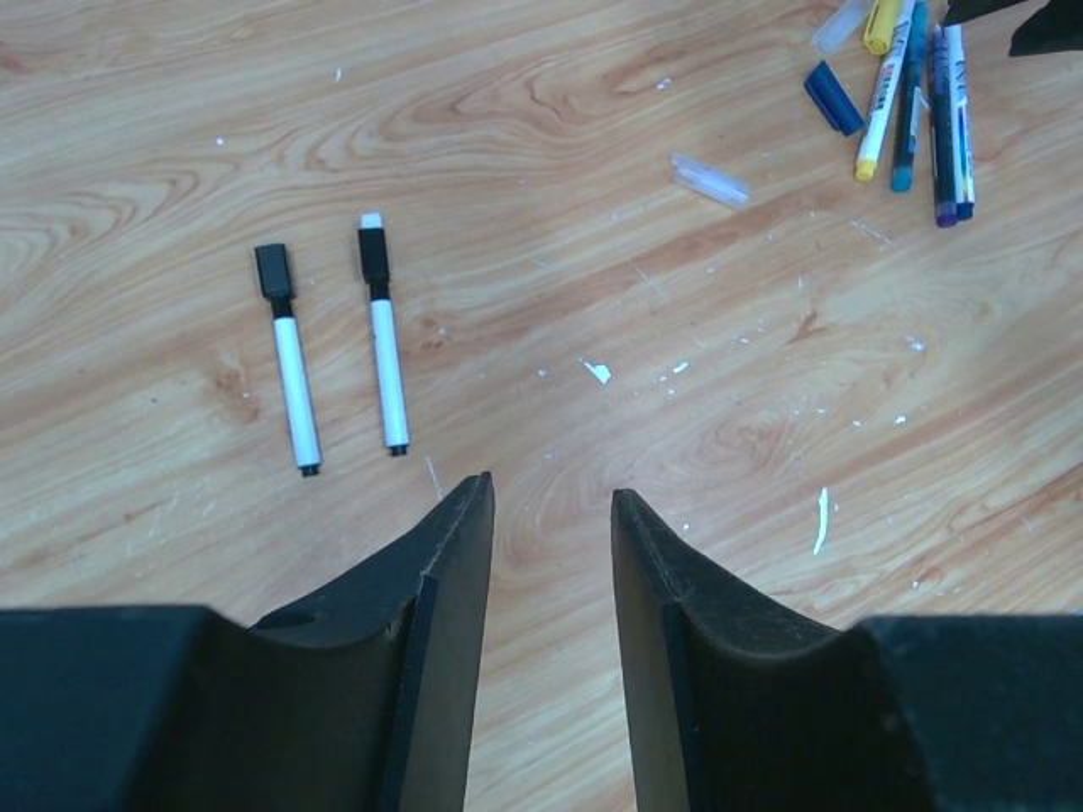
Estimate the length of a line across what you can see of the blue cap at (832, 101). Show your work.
Real size ≈ 4.0 cm
Opposite edges: (812, 71), (854, 133)
Apparent size = √((854 - 812)² + (133 - 71)²) = 75 px
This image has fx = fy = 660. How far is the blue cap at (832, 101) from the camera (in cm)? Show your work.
Depth = focal length · real size / apparent size = 660 · 4.0 / 75 = 35.2 cm
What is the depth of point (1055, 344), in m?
0.37
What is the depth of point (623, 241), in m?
0.33
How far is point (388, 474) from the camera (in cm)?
30.1
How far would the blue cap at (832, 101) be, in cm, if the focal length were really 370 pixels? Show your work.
Depth = focal length · real size / apparent size = 370 · 4.0 / 75 = 19.7 cm
